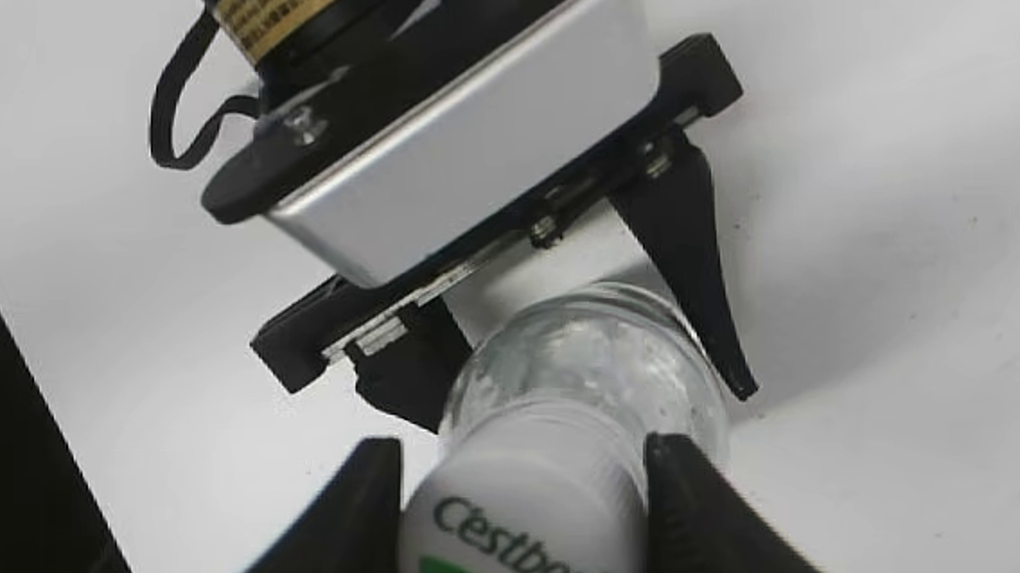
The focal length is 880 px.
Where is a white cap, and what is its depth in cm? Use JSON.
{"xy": [525, 528], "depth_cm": 10.2}
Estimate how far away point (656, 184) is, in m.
0.216
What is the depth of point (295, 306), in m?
0.243
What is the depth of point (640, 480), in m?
0.117
